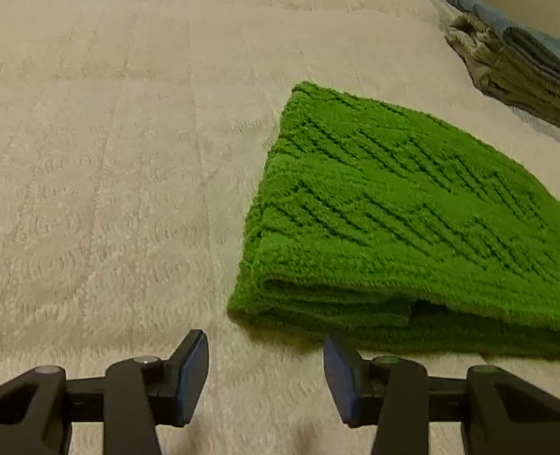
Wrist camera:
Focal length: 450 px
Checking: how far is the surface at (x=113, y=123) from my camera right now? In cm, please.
34.4

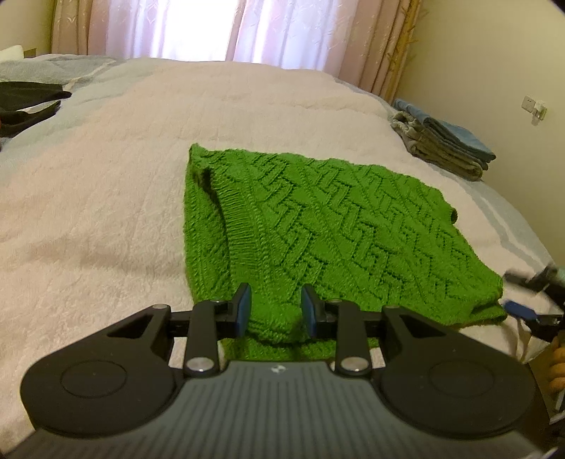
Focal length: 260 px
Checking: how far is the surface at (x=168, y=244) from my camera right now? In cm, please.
23.5

